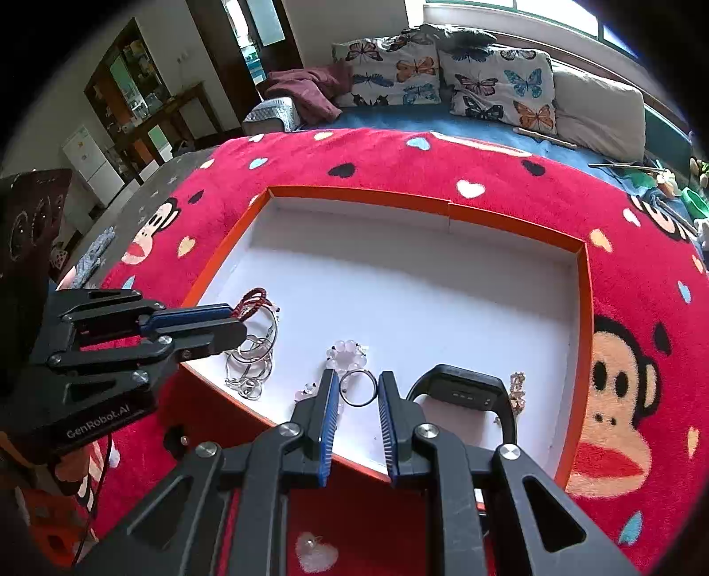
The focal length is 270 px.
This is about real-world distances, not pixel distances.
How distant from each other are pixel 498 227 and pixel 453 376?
122 millimetres

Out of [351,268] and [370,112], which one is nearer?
[351,268]

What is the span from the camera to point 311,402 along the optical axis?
3.83 inches

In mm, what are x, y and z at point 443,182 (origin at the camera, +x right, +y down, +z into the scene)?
(90, -127, 250)

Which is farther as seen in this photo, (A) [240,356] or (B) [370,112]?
(B) [370,112]

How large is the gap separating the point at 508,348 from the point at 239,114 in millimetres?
2723

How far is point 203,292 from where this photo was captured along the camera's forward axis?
0.712 feet

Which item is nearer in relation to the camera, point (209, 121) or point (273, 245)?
point (273, 245)

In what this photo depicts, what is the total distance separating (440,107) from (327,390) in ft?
4.77

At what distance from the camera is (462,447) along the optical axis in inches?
2.71

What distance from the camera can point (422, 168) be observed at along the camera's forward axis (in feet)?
0.88

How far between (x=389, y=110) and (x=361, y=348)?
136.1cm

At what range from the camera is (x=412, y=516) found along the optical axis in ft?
0.40

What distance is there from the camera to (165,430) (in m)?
0.18

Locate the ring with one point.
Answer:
(358, 389)

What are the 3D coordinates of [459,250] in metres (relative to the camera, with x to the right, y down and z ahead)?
(0.081, -0.044, 0.199)

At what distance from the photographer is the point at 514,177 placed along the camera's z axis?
0.24 m

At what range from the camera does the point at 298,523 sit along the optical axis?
0.13 m
